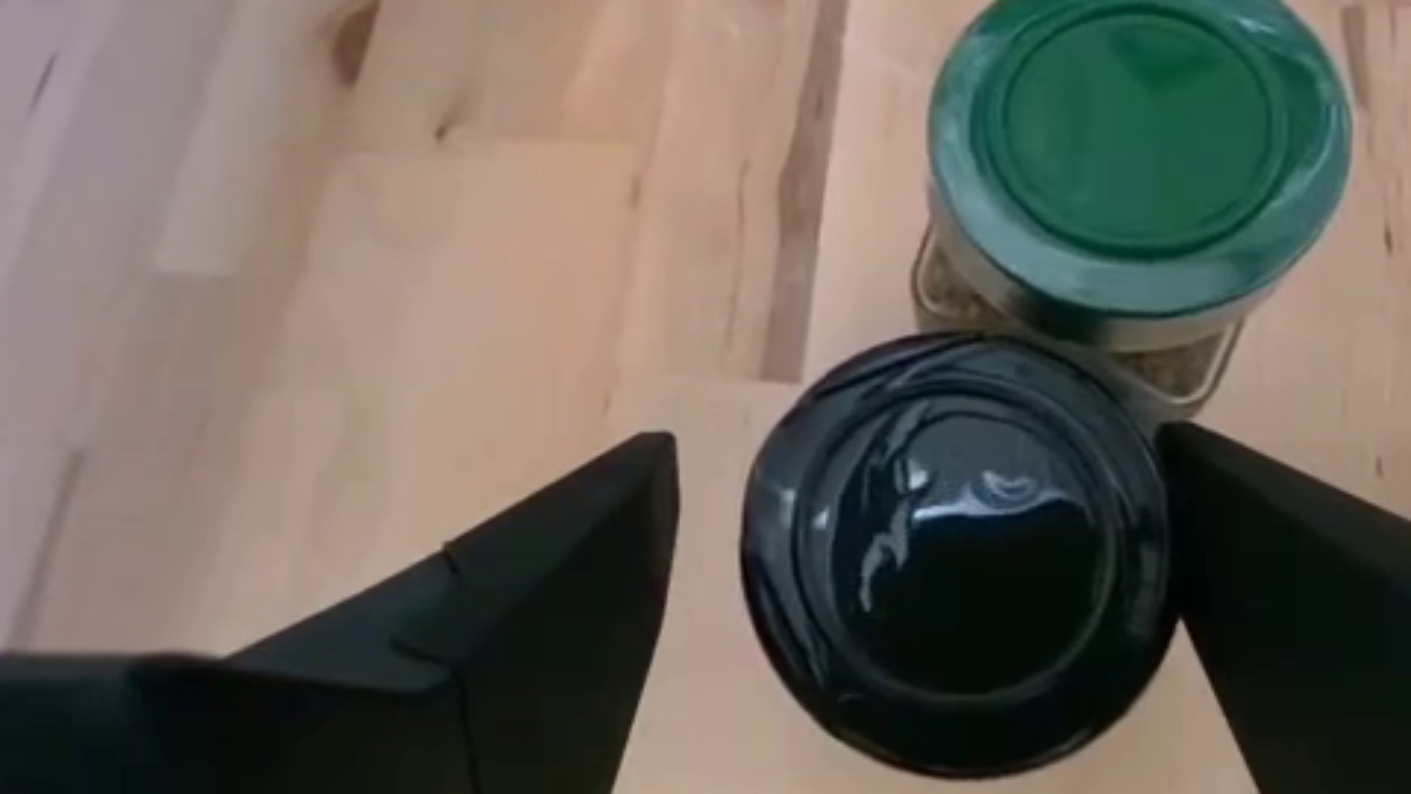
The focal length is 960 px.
What would you say the width of the dark-lidded jar at (959, 548) is?
1) 1.7 inches 2) 3.7 inches
=> 1) 1.7 inches
How much is the distance from the green-lidded oregano jar at (1147, 130) to the dark-lidded jar at (959, 548)?
1) 1.9 inches 2) 4.1 inches
=> 1) 1.9 inches
Tell me how far into the scene the dark-lidded jar at (959, 548) sits, measured from the camera.
1) 2.1 inches 2) 3.6 inches
=> 2) 3.6 inches
